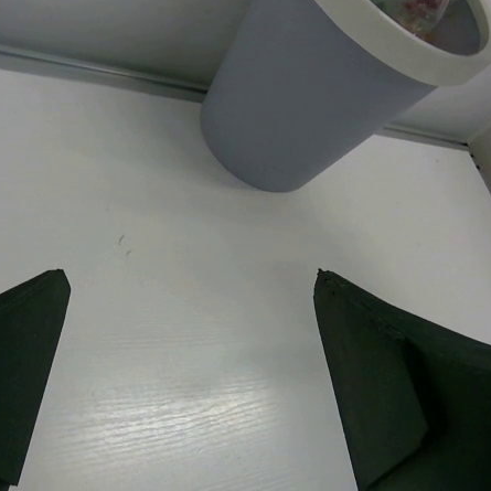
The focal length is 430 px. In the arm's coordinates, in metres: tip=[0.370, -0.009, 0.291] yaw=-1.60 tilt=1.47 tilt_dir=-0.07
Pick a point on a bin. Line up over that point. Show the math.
Bin: pixel (318, 71)
Going straight down, the gripper lands at: (70, 419)
Gap right in the image ≈ 0.150 m
Gap up in the image ≈ 0.277 m
Image right, in the arm's axes = (cos(yaw), sin(yaw)) = (cos(-1.60), sin(-1.60)) = (-0.029, -1.000)
Image up, in the arm's axes = (-sin(yaw), cos(yaw)) = (1.000, -0.029)
Move = gap right * image right + gap up * image up = 0.150 * (-0.029, -1.000) + 0.277 * (1.000, -0.029) = (0.273, -0.158) m
Goal = tip + move = (0.370, -0.009) + (0.273, -0.158) = (0.643, -0.167) m
Length of the move = sqrt(0.273^2 + (-0.158)^2) = 0.315 m
Already lined up (within 0.02 m)? 0.315 >= 0.02, so no
